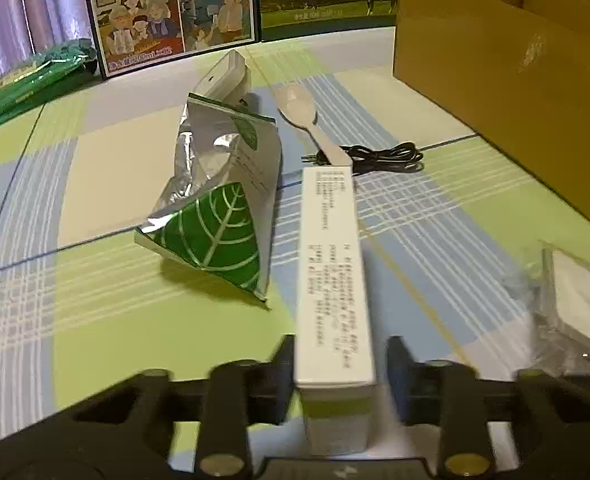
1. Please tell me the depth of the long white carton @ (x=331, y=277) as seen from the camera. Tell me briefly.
Roughly 0.151 meters.
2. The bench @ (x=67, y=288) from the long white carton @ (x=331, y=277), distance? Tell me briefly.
Roughly 0.200 meters in a straight line.
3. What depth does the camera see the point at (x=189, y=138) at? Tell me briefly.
Depth: 0.304 meters.
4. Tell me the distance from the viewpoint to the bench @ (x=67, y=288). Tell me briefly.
Estimated at 0.255 meters.
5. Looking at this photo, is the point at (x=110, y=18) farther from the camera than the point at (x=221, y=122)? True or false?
True
